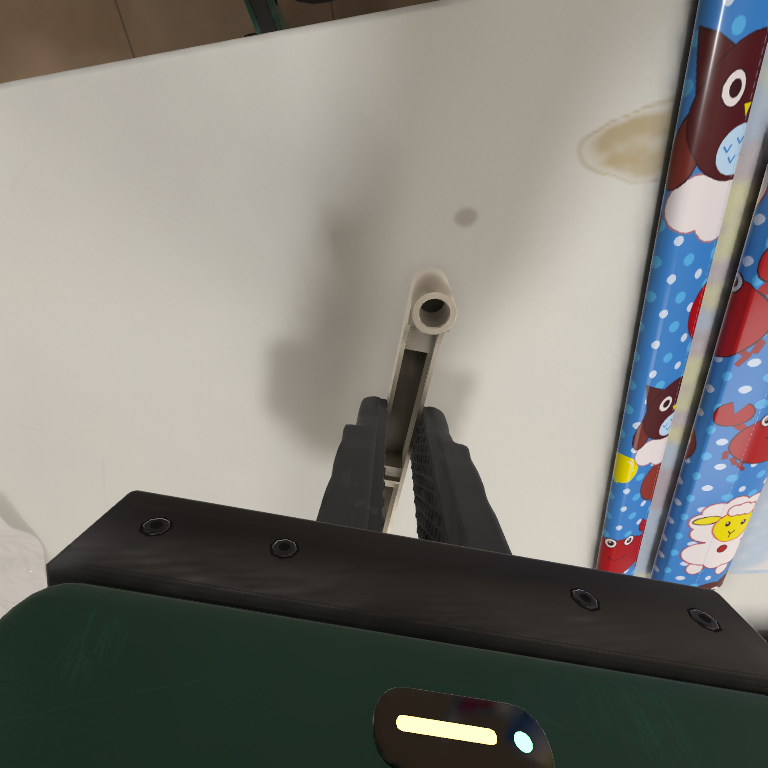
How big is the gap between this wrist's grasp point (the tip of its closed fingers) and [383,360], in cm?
6.8

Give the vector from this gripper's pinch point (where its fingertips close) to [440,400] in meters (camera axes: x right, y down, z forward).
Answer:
(0.029, -0.009, 0.069)

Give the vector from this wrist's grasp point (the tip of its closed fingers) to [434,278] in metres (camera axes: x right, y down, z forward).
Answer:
(0.011, -0.057, -0.043)

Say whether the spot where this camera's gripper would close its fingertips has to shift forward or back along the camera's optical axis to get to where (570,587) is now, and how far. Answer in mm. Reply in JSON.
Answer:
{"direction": "back", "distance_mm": 116}

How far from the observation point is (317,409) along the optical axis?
263 mm

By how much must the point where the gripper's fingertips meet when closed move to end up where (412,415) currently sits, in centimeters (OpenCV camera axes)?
(0.6, -0.5, 0.2)

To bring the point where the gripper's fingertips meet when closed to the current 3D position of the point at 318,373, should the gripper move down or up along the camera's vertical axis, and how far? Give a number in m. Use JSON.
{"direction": "up", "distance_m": 0.026}

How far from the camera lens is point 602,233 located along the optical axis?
201 millimetres

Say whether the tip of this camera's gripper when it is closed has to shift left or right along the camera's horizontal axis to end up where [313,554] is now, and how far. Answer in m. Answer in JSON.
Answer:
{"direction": "left", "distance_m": 0.018}

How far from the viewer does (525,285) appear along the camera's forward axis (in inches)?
8.50

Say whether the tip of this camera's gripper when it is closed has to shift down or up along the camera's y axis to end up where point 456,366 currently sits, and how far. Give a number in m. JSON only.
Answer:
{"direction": "up", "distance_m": 0.030}

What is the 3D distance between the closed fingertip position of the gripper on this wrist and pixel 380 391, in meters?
0.071

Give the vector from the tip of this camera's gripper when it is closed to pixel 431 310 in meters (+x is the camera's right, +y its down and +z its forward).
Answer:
(0.011, -0.046, -0.038)

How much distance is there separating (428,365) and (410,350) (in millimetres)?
15

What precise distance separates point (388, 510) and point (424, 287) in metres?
0.131

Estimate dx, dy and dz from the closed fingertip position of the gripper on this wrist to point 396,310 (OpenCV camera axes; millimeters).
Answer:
(0, -61, 43)

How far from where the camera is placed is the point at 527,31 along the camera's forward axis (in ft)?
0.544

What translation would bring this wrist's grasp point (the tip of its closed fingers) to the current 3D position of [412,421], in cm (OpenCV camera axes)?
(0.6, -0.2, -0.2)

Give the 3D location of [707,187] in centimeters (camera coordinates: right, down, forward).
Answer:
(14.6, -8.9, 18.0)
